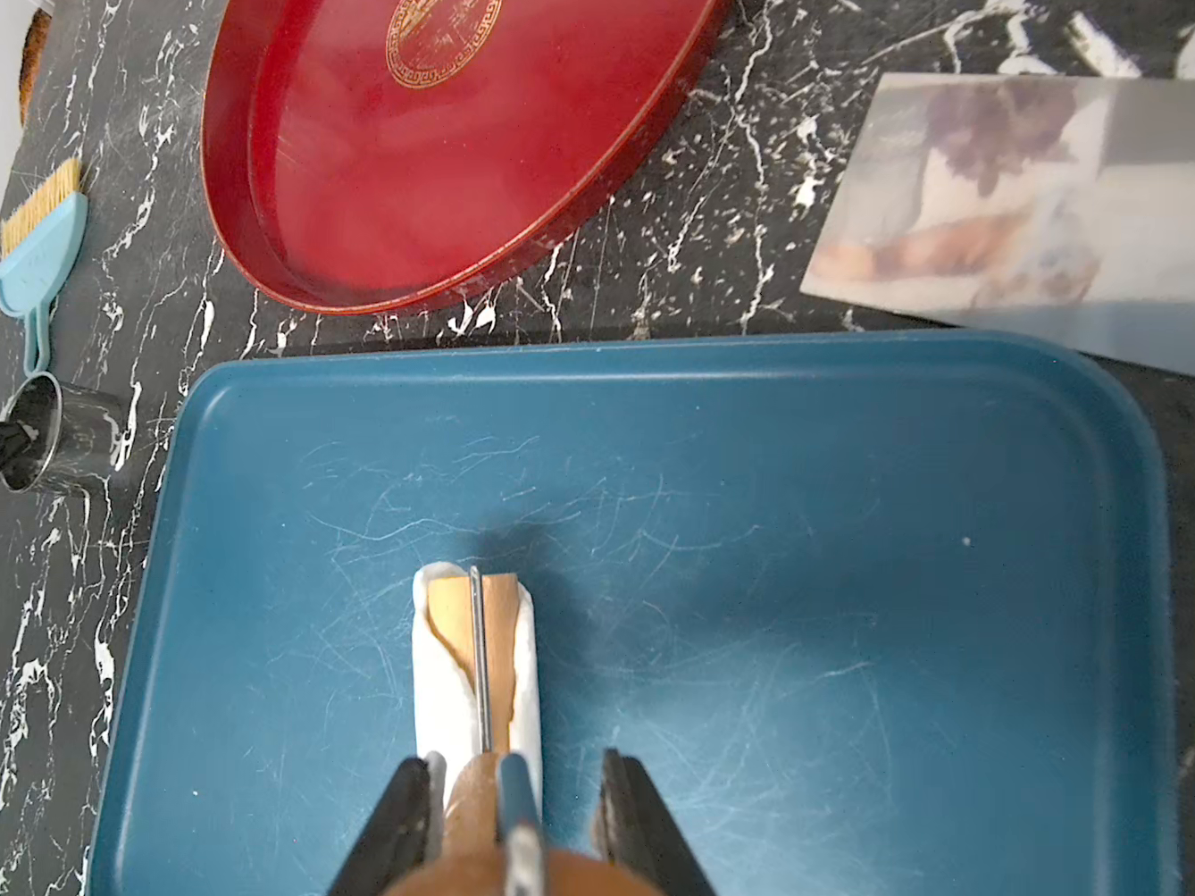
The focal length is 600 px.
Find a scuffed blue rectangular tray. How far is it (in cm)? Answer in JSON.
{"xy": [831, 543], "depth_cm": 17.2}
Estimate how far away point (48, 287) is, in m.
0.448
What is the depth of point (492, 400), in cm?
23.7
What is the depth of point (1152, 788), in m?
0.133
